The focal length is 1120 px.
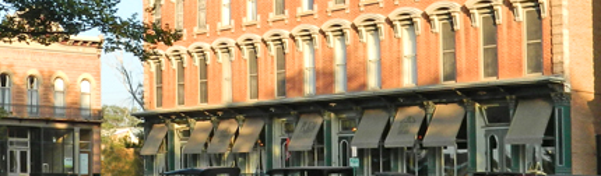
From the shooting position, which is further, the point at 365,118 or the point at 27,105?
the point at 27,105

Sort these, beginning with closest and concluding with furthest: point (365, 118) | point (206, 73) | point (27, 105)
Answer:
1. point (365, 118)
2. point (206, 73)
3. point (27, 105)

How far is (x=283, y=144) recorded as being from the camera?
50658 millimetres

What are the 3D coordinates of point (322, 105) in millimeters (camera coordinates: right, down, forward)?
(930, 755, 48475)

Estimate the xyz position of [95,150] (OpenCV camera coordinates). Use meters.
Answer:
(-14.29, 4.34, 77.62)

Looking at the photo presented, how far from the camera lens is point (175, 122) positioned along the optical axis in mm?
57012

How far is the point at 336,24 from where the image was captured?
4804 centimetres

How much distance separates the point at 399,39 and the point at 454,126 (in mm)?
4767

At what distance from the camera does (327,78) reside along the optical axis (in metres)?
48.6

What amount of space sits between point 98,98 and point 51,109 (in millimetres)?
4429

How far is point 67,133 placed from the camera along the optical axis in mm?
76257

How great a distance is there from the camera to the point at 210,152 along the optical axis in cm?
5369

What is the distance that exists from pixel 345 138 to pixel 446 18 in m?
7.44

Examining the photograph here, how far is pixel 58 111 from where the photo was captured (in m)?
75.2

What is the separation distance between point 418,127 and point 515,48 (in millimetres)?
5254

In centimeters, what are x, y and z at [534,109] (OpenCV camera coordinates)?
(831, 78, 4029)

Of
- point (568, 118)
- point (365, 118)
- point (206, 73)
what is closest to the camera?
point (568, 118)

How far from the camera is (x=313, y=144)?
1928 inches

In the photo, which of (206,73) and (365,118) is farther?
(206,73)

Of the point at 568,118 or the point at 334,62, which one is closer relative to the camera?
the point at 568,118

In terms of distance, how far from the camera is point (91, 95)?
7783 cm

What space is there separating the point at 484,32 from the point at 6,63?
4069 centimetres

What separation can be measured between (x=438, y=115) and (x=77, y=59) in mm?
39498
